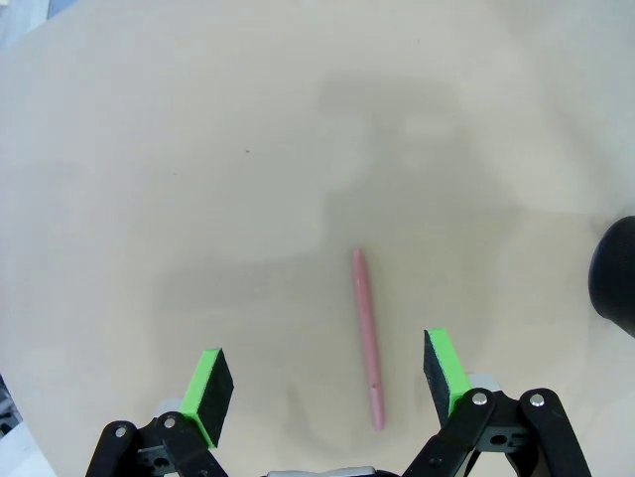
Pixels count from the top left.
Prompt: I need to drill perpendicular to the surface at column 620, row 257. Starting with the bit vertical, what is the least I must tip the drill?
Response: Approx. 89 degrees.

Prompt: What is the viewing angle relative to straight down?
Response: Approx. 14 degrees.

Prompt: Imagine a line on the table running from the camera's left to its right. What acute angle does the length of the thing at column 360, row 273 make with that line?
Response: Approx. 81 degrees.

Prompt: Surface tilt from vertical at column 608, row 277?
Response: Approx. 1 degree.

